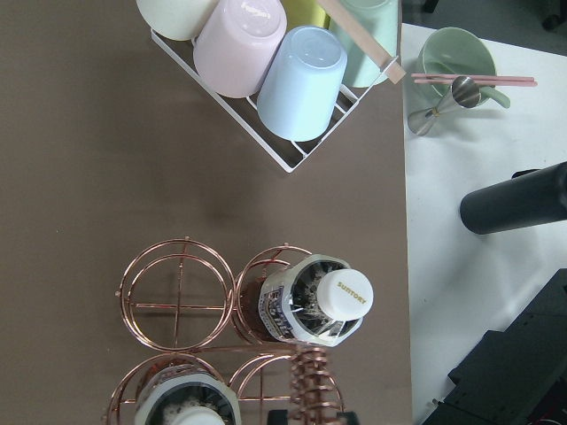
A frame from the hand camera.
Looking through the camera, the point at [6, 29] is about 43.9 cm away.
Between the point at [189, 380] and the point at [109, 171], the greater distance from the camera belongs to the point at [109, 171].
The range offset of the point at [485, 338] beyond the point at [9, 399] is 23.3 cm.
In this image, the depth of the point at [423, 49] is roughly 62.9 cm.
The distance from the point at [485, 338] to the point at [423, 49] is 44.8 cm.
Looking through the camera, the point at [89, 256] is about 42.2 cm away.
